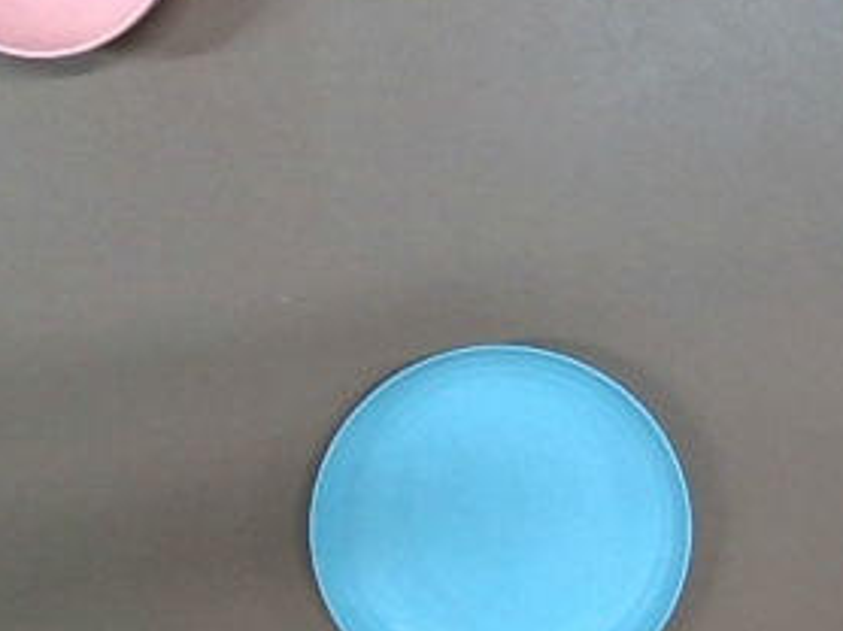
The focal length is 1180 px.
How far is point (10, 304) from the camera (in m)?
0.622
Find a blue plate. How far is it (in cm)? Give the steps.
Pixel: (498, 526)
Endpoints: (307, 530), (692, 530)
Size in the image = 692 - 307 = 385 px
Actual size ≈ 20.5 cm
Distance from the camera = focal length × actual size / size in the image = 1180 × 20.5 / 385 = 62.8 cm
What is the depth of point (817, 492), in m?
0.634
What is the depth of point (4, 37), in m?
0.572
